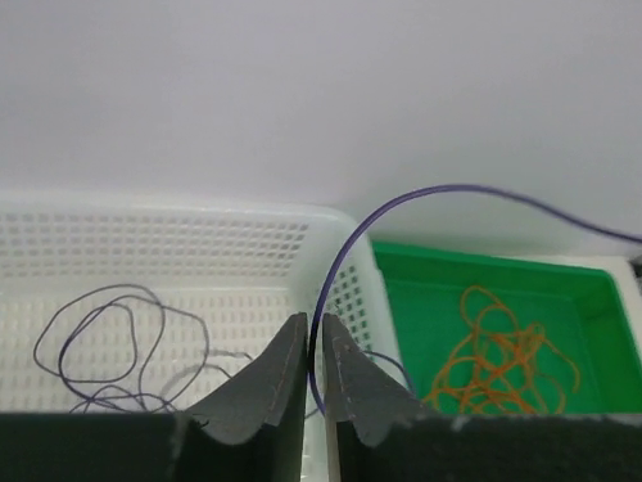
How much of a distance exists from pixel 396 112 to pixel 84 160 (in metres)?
0.217

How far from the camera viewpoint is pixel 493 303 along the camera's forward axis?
0.610 meters

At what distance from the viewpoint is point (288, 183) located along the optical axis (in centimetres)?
41.5

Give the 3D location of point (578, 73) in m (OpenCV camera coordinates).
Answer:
(0.177, -0.114, 0.350)

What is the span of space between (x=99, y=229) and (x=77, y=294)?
0.076 meters

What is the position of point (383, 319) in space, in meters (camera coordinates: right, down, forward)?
(0.052, 0.066, 0.422)

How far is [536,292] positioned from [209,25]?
0.530 metres

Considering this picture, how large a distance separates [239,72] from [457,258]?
338 mm

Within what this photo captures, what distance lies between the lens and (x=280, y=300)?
19.89 inches

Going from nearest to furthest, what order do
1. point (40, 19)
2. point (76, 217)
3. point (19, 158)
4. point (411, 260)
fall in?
point (40, 19), point (19, 158), point (76, 217), point (411, 260)

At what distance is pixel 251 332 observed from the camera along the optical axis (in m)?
0.478

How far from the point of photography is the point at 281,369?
98mm

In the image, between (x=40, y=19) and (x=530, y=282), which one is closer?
(x=40, y=19)

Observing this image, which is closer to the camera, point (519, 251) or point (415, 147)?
point (415, 147)

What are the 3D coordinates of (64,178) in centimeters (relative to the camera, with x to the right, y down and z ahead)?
(-18.2, -4.5, 35.9)

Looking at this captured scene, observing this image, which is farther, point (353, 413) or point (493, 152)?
point (493, 152)

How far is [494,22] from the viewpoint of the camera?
0.295 meters

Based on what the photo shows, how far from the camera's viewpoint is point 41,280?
1.390 ft

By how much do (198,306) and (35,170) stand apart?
0.607 feet

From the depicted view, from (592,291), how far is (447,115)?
1.305 feet

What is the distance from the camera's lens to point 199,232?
16.95 inches

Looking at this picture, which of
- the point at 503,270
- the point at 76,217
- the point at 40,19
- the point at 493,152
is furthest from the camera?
the point at 503,270

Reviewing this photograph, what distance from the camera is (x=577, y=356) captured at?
619 mm
